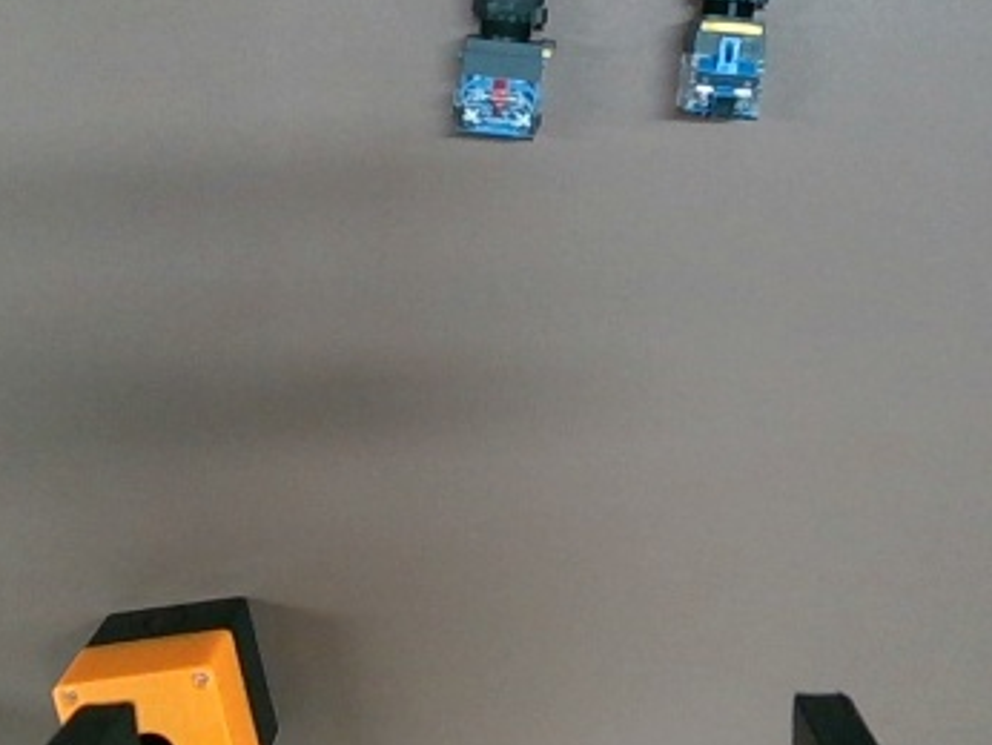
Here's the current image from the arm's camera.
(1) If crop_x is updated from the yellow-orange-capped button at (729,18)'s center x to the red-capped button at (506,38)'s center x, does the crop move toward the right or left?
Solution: left
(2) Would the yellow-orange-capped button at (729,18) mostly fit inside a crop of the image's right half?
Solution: yes
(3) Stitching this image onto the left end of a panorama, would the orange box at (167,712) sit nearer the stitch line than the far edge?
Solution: no
